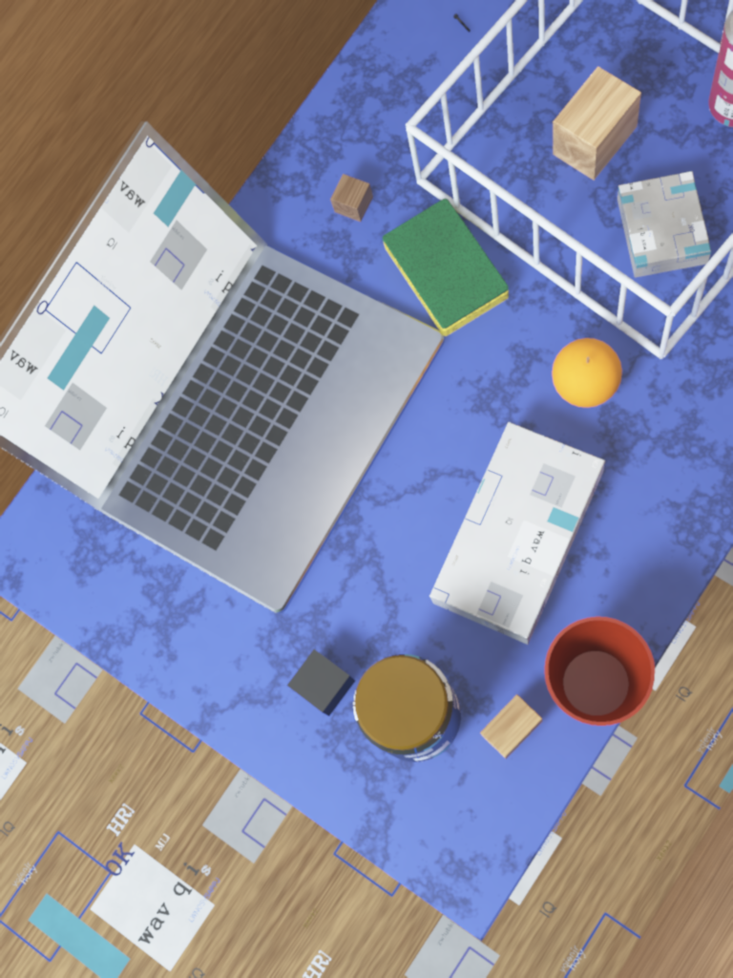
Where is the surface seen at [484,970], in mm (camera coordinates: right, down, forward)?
(163, 667, 1863)

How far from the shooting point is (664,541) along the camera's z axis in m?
1.203

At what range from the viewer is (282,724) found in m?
1.206

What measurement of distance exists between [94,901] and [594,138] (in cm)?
131.4

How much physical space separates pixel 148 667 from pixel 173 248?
38.5 cm

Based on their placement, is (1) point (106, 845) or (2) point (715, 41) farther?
(1) point (106, 845)

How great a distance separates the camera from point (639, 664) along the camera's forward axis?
112.0cm

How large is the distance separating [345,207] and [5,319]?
50.9 cm

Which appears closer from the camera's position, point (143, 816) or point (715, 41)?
point (715, 41)

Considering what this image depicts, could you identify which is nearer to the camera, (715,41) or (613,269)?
(613,269)

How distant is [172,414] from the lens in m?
1.281

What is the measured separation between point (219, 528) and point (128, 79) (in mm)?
603

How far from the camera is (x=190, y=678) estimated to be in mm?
1228

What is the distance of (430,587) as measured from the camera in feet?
4.002

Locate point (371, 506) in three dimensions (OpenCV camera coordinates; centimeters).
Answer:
(0.5, 1.6, 124.6)

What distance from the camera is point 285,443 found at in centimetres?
126.0

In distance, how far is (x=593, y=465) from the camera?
3.898 feet
